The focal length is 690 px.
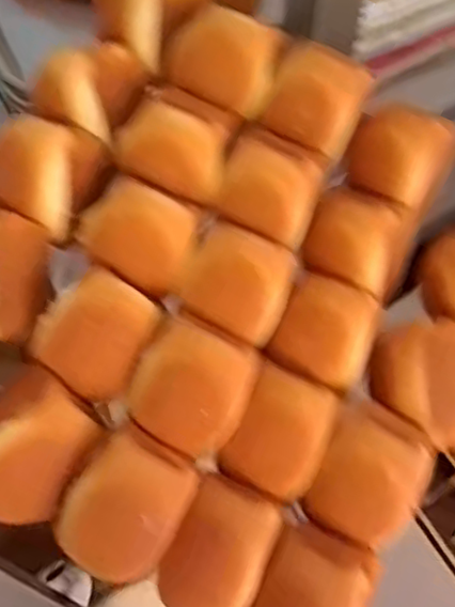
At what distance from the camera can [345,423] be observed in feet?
0.97

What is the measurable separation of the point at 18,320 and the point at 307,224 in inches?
5.36

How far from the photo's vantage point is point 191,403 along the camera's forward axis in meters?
0.29

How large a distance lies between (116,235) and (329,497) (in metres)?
0.14

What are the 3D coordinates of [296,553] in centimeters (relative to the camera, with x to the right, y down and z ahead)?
(2.7, 9.9, 28.4)

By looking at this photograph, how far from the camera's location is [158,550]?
282mm

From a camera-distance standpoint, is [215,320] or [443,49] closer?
[215,320]

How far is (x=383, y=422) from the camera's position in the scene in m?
0.29

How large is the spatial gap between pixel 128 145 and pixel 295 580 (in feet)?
0.65

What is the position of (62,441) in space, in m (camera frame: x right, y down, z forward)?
(-0.066, 0.055, 0.282)

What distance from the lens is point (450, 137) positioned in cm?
32.3

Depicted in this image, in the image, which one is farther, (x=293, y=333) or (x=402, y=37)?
(x=402, y=37)

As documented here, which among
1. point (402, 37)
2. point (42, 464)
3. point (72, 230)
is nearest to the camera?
point (42, 464)

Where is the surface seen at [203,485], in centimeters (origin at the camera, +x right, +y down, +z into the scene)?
(-1.0, 7.5, 29.4)

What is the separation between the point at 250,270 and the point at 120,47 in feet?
0.42

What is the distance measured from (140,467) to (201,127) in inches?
5.87

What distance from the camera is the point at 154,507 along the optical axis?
0.27m

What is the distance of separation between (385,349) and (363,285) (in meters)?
0.03

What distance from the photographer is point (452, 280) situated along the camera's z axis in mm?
324

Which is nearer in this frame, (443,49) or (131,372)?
(131,372)

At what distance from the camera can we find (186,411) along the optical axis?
11.33 inches

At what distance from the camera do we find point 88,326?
0.29 metres

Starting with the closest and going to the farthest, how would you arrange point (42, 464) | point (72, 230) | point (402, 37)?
point (42, 464)
point (72, 230)
point (402, 37)
